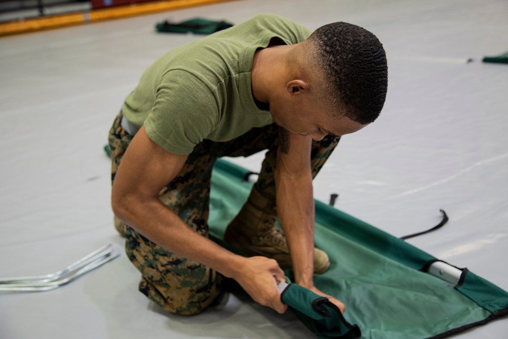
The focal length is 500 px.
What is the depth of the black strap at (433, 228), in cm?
162.4
